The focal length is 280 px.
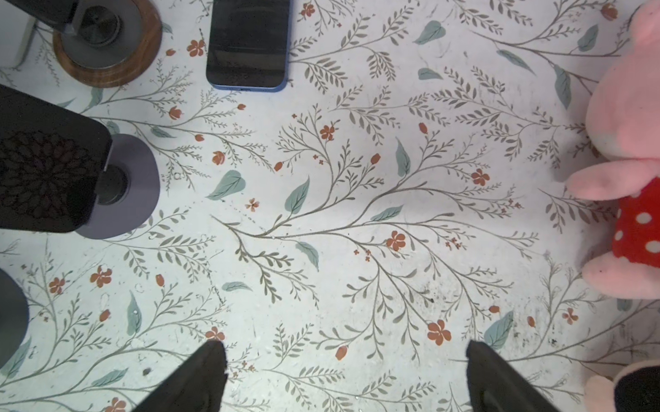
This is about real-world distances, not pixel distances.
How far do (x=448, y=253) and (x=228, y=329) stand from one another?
0.617 feet

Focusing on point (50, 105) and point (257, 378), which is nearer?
point (50, 105)

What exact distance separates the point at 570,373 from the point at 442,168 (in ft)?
0.602

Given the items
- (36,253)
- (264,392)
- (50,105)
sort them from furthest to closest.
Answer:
(36,253) → (264,392) → (50,105)

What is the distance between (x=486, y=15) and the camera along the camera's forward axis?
0.830 feet

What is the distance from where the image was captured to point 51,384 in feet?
0.784

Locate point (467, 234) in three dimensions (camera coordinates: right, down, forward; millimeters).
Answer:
(117, 22, 234)

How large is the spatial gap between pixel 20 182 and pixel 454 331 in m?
0.301

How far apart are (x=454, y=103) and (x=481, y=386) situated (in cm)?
22.3

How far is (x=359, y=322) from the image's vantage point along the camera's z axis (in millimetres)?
231

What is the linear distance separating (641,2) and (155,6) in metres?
0.463

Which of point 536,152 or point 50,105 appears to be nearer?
point 50,105

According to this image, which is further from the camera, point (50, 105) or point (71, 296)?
point (71, 296)

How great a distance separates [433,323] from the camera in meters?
0.228

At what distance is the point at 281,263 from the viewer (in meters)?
0.240

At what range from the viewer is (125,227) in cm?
24.8

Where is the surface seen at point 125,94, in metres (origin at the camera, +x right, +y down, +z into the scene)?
(-0.181, -0.094, 0.262)

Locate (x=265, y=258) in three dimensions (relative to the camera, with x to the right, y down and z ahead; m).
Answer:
(-0.052, 0.040, 0.241)

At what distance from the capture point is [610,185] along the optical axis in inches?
7.58

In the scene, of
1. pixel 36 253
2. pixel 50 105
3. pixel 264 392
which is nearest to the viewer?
pixel 50 105

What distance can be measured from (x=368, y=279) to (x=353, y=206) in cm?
5.8

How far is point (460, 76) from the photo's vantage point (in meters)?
0.248

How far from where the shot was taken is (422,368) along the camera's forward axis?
22.5cm
